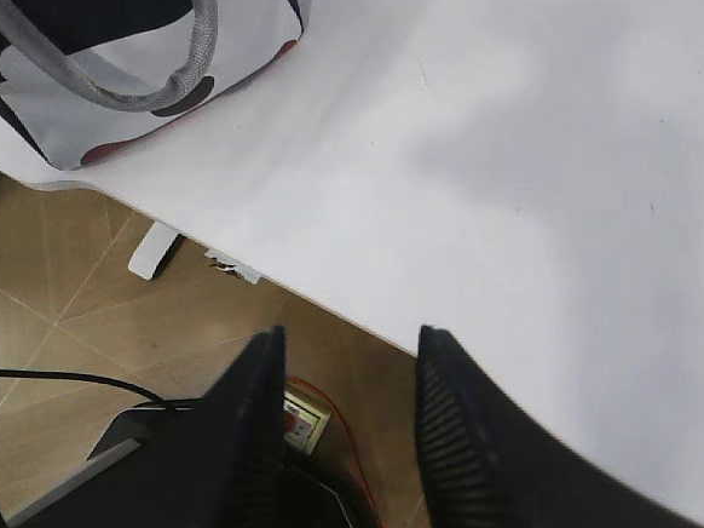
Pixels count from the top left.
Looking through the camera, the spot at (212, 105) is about 19.6 inches away.
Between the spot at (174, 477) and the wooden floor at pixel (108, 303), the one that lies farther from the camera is the wooden floor at pixel (108, 303).
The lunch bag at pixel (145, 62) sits 15.6 inches from the camera.
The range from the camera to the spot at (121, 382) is 47.3 inches.
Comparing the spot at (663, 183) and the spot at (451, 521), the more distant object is the spot at (663, 183).
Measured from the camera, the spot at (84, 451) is 45.9 inches away.
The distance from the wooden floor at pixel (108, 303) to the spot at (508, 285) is 41.8 inches.
